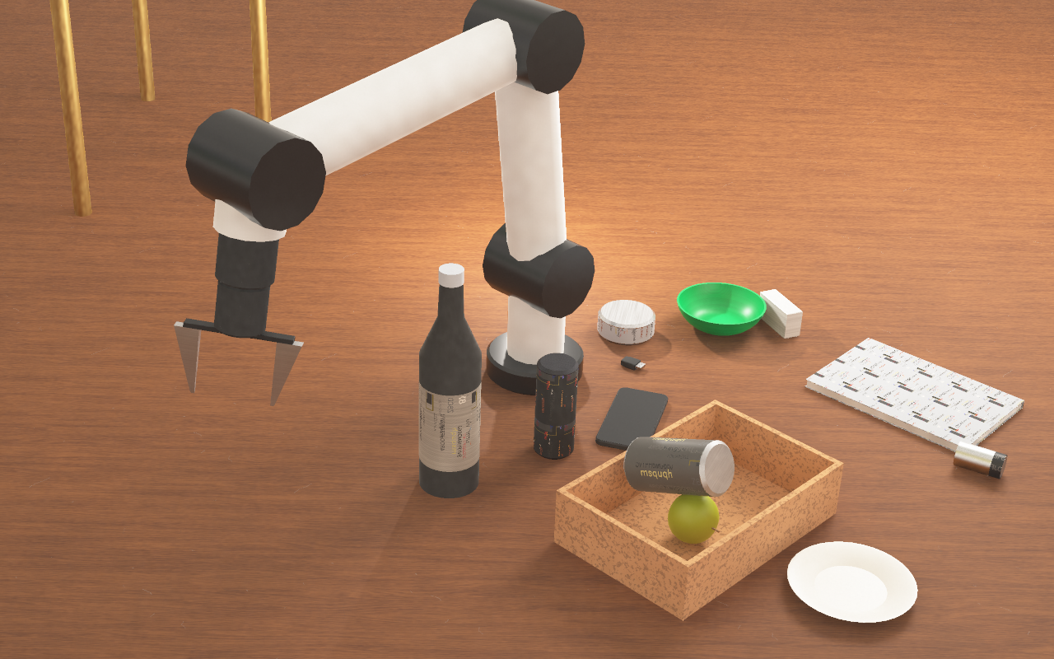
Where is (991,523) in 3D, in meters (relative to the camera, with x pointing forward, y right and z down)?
(1.937, 0.576, 0.241)

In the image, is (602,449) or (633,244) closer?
(602,449)

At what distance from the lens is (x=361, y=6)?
3665 mm

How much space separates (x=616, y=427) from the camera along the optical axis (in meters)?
2.086

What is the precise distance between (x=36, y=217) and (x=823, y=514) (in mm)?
1429

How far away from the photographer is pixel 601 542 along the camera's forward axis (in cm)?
181.0

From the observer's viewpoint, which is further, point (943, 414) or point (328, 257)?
point (328, 257)

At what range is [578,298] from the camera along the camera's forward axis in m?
2.138

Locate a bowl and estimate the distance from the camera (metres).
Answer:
(720,307), 2.392 metres

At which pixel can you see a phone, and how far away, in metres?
(631, 418), 2.107 metres

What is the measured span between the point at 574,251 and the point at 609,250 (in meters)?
0.486

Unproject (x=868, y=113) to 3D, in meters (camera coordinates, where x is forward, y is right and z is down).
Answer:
(3.164, 0.692, -0.438)

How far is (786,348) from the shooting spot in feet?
7.568

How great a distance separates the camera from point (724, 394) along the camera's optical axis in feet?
7.172

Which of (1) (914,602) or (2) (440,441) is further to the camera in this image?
(2) (440,441)

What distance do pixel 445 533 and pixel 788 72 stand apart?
181.1 centimetres

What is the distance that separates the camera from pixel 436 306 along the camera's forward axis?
2384mm

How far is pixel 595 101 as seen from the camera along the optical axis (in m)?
3.169

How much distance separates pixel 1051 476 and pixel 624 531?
629 millimetres
